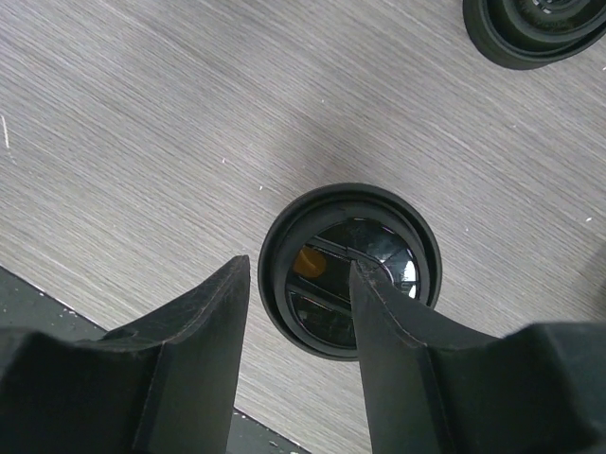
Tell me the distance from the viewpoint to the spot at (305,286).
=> 16.9 centimetres
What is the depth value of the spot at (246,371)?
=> 31.0 centimetres
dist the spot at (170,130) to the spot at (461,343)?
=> 26.2 centimetres
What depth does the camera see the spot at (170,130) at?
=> 27.6 centimetres
